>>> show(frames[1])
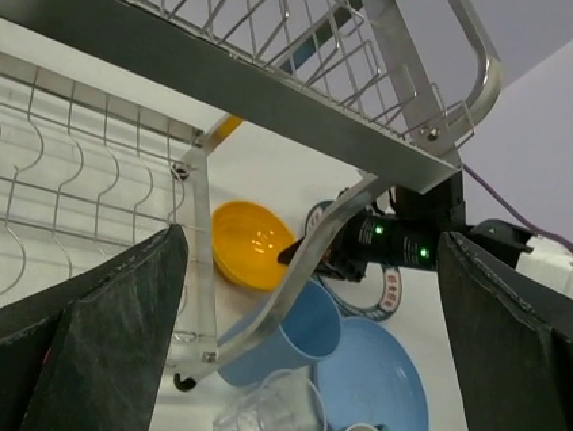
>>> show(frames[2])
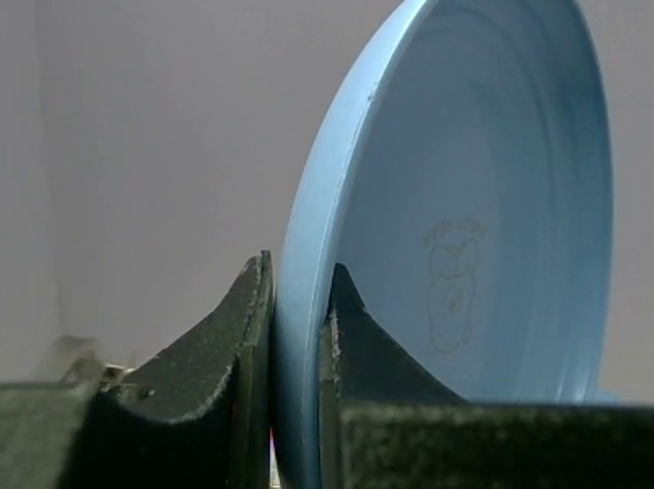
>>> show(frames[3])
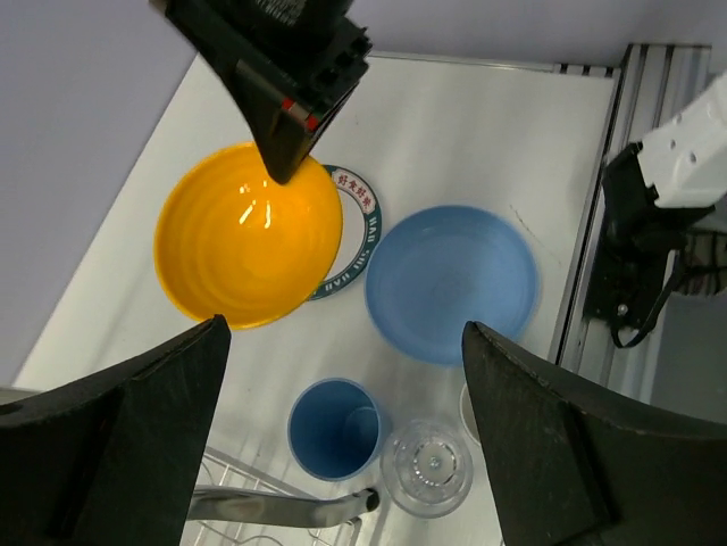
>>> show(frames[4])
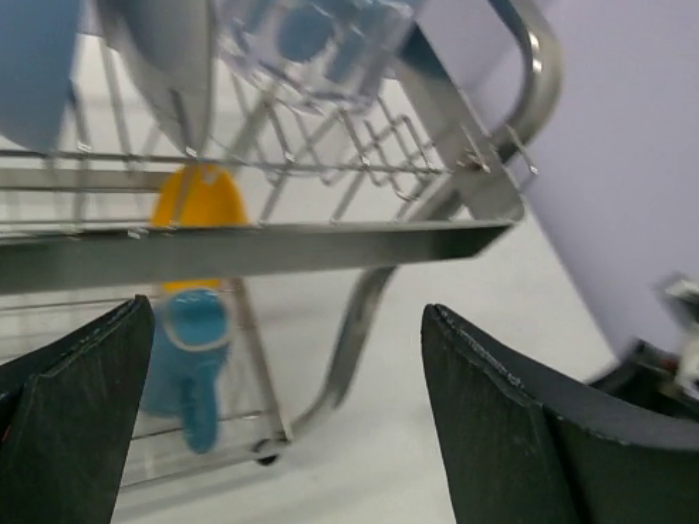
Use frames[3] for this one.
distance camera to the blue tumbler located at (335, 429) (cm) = 46.6
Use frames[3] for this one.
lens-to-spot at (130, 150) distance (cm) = 74.7
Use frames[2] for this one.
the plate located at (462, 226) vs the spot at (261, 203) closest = plate located at (462, 226)
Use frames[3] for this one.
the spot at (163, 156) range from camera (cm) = 74.4
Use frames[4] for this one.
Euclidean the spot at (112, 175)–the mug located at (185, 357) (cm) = 24.6
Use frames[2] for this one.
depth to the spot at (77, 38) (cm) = 66.6
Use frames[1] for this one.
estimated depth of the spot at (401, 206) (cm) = 57.3
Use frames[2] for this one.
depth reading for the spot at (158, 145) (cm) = 71.9
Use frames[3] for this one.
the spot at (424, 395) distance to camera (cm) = 50.6
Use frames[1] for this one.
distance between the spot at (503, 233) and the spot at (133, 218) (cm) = 40.0
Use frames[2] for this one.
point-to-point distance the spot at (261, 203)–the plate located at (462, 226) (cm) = 55.3
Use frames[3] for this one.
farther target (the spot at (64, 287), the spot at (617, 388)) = spot at (64, 287)
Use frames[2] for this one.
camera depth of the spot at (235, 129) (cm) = 70.0
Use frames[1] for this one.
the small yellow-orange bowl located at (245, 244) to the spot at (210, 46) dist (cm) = 46.7
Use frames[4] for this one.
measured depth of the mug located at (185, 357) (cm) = 37.7
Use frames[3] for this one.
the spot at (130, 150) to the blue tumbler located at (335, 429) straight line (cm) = 59.2
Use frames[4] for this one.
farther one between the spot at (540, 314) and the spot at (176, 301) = spot at (540, 314)
